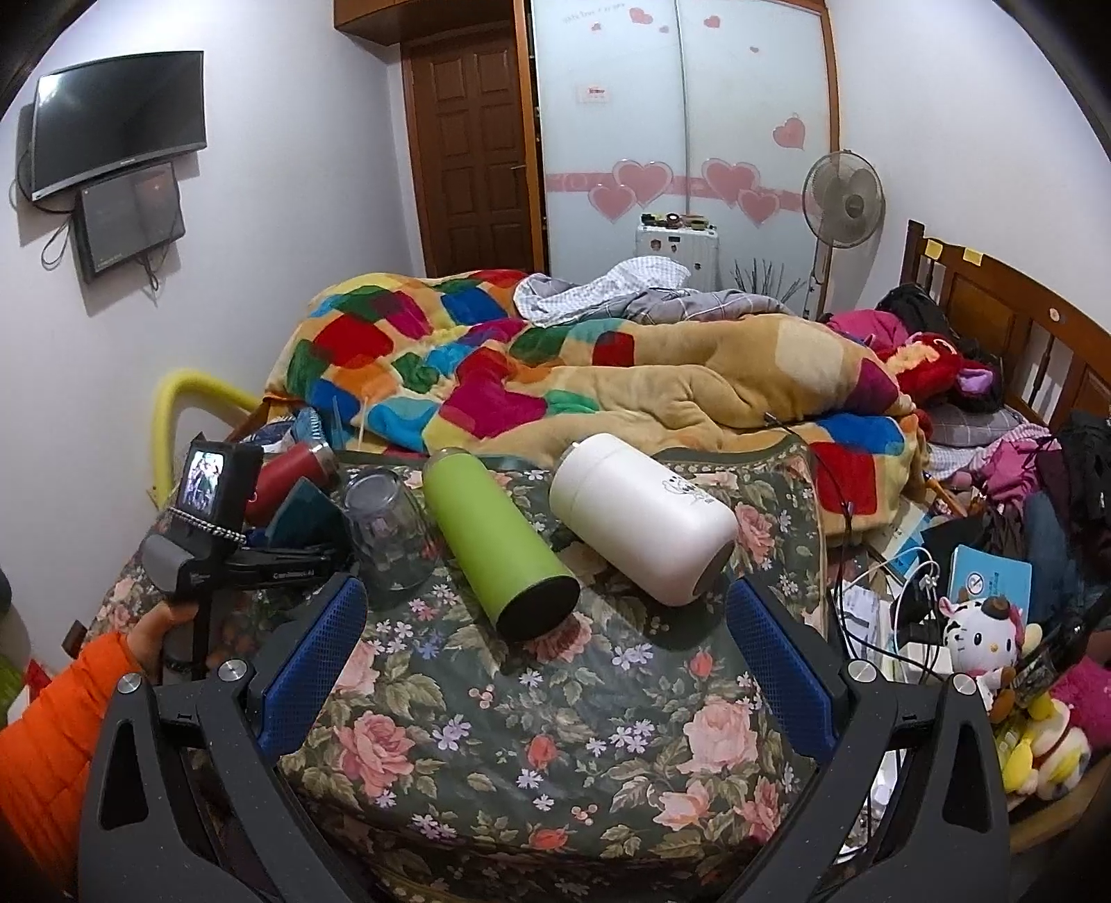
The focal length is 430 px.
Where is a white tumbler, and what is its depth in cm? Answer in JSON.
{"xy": [646, 519], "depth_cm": 27.6}
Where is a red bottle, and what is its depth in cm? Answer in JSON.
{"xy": [310, 459], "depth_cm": 41.2}
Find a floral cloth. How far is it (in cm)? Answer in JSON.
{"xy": [611, 757], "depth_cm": 22.0}
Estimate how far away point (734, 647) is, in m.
0.27
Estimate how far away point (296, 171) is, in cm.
140.8
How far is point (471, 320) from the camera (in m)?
1.01
